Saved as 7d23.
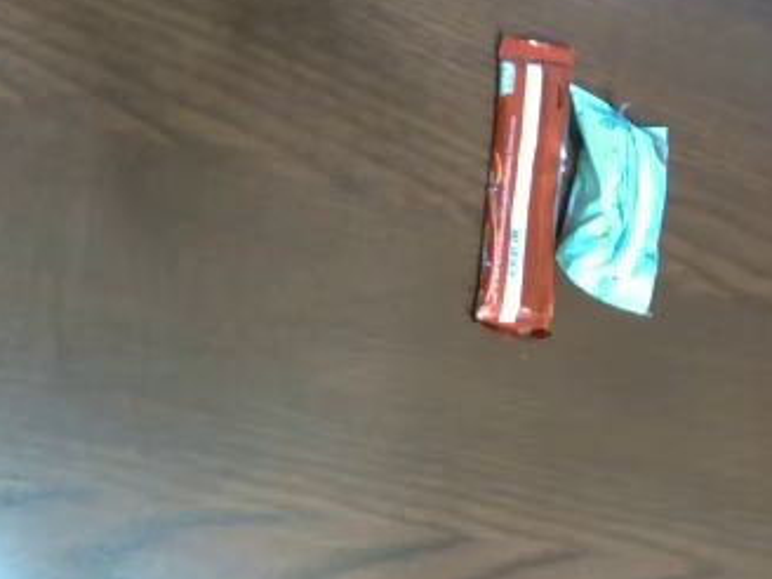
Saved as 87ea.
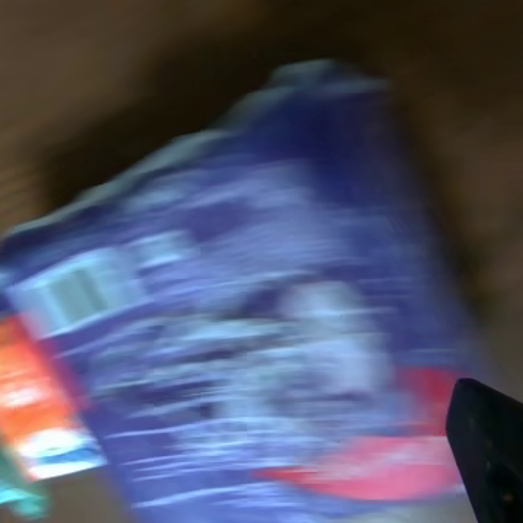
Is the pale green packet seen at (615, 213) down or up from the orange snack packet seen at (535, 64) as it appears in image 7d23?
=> down
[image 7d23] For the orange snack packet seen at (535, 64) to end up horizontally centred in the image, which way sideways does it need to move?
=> left
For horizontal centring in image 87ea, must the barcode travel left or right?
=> right
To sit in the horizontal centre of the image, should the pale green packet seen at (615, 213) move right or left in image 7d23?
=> left
